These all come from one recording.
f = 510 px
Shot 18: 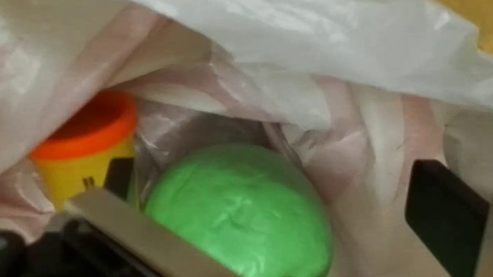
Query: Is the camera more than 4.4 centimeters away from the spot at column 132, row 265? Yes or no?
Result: yes
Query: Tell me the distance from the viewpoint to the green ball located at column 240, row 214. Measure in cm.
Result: roughly 18.7 centimeters
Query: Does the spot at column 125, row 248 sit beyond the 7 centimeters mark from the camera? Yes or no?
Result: yes
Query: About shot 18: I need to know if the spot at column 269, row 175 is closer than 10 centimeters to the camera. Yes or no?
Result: no
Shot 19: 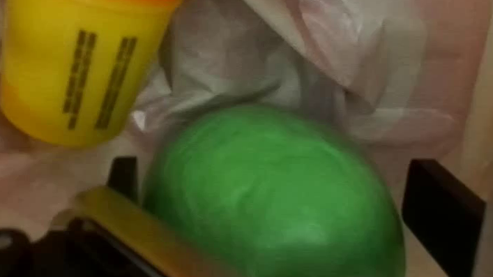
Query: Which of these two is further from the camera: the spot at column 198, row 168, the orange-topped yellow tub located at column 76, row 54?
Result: the spot at column 198, row 168
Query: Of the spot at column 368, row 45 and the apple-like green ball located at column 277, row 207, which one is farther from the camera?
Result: the spot at column 368, row 45
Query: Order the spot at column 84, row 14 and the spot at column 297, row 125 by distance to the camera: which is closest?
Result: the spot at column 84, row 14
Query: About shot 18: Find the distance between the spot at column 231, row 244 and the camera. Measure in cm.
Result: roughly 18.5 centimeters
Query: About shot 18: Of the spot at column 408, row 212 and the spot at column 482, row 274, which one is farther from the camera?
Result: the spot at column 408, row 212
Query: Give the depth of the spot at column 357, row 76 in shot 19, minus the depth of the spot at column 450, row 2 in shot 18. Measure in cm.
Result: -10.5 centimeters
